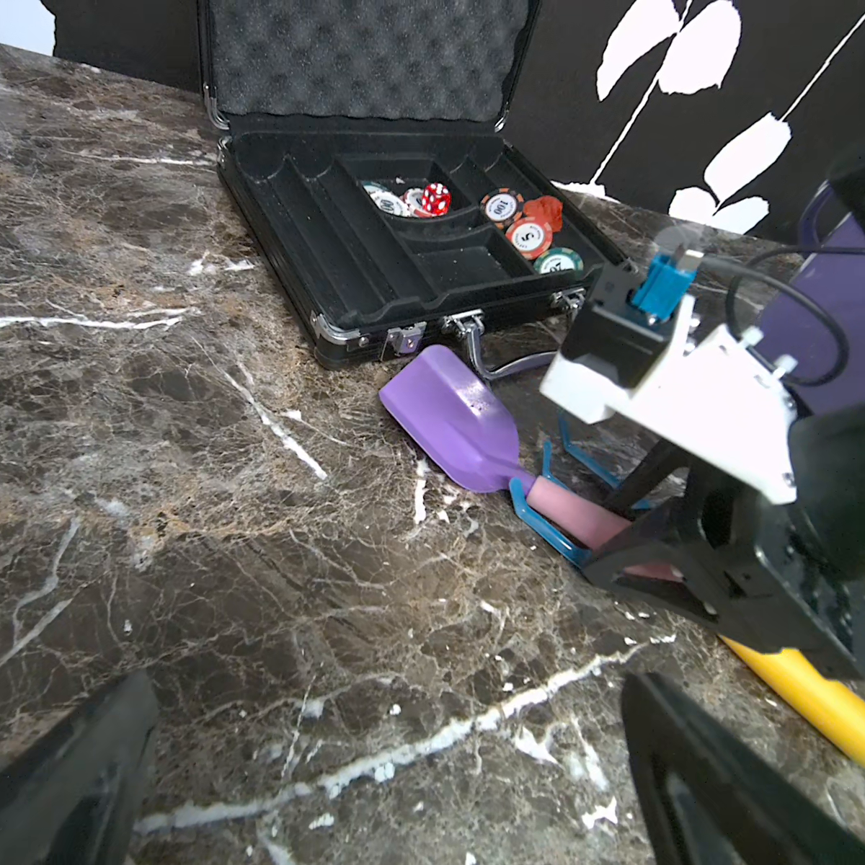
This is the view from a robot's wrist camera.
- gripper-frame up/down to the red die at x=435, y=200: up by 5.8 centimetres
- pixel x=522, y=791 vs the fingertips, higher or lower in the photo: lower
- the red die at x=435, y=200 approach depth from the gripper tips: 37.8 centimetres
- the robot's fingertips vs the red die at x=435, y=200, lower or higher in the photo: lower
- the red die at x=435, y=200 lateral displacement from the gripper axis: right by 4.2 centimetres
